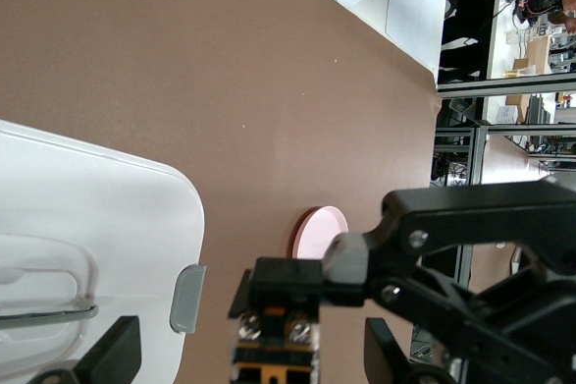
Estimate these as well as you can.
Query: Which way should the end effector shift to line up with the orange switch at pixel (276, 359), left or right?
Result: Pretty sure it's right.
